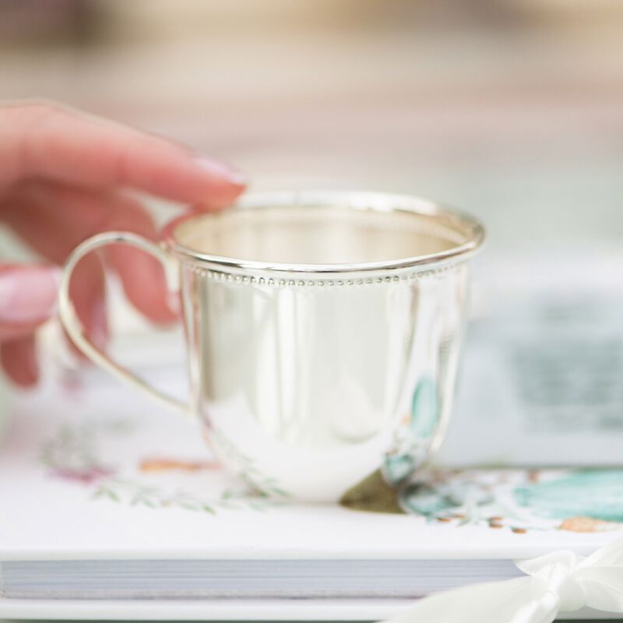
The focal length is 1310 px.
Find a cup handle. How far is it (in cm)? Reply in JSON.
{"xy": [79, 328], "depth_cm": 29.3}
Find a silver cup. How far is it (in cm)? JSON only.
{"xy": [315, 332], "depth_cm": 26.3}
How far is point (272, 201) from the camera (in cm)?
32.0
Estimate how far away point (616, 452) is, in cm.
30.4
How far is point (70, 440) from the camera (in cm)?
32.2
